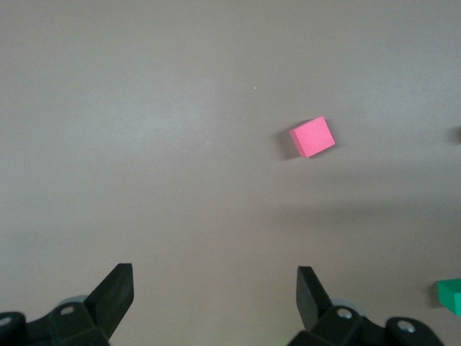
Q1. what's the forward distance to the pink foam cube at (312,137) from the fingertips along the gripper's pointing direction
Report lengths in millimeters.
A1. 371 mm.

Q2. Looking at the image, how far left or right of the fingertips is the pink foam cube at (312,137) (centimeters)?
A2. 16.0 cm right.

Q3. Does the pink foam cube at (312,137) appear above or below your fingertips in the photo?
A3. Above.

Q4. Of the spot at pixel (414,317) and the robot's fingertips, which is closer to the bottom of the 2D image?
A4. The spot at pixel (414,317).

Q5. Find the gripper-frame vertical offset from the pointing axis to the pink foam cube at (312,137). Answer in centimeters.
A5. 10.3 cm up.

